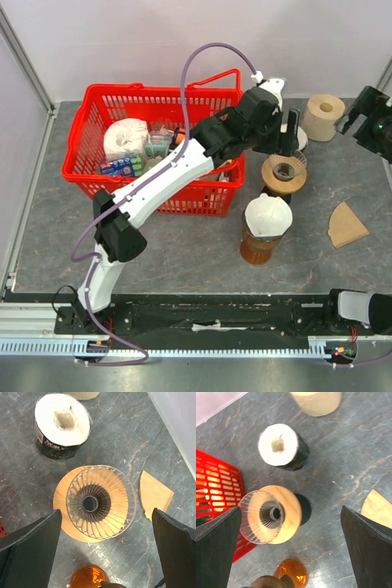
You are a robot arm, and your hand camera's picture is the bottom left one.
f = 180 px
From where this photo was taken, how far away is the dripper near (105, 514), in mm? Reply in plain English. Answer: The distance between the lens and the dripper near (105, 514) is 279 mm.
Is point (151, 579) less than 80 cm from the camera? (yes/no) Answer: Yes
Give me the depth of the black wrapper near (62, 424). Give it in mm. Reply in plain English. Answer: The depth of the black wrapper near (62, 424) is 313 mm.
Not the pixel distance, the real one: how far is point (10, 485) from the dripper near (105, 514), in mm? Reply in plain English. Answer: Taking depth into account, point (10, 485) and the dripper near (105, 514) are 222 mm apart.
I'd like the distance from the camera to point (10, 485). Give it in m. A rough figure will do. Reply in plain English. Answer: In camera coordinates, point (10, 485) has a depth of 0.38 m.
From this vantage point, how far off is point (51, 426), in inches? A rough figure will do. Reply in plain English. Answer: Along the camera's viewing axis, point (51, 426) is 12 in out.
